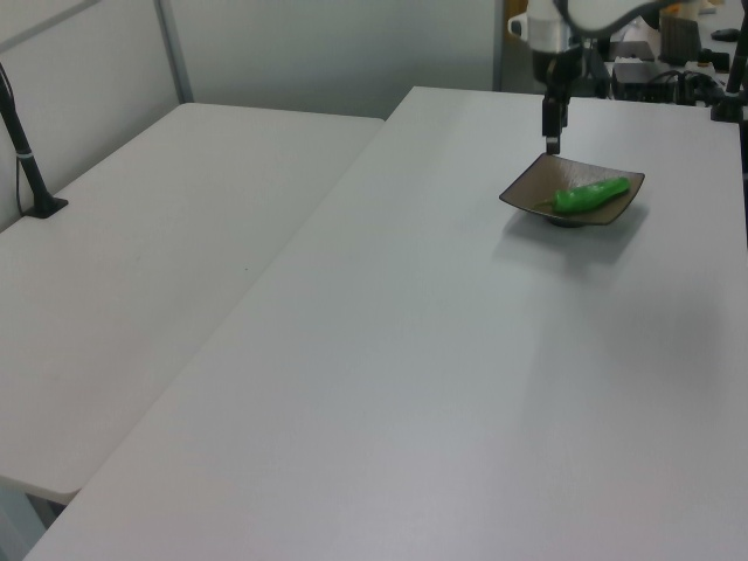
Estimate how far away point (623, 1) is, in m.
0.89
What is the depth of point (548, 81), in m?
1.10
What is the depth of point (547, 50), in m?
1.06
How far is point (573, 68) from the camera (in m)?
1.09
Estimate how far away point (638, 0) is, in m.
0.89
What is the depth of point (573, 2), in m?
0.92
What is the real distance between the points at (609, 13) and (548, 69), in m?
0.19
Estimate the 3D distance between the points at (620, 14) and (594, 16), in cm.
3.1
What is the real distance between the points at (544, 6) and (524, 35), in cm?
7.6
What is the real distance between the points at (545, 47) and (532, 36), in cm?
2.7
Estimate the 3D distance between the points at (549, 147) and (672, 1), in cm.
31.7
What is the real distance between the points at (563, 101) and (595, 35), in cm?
19.3
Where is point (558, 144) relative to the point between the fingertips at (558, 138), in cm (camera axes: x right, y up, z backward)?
-1.2, -1.9, 4.8
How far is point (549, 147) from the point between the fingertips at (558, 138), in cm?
5.9
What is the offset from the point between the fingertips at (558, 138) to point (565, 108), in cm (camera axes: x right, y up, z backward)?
-0.8, 3.3, 7.5
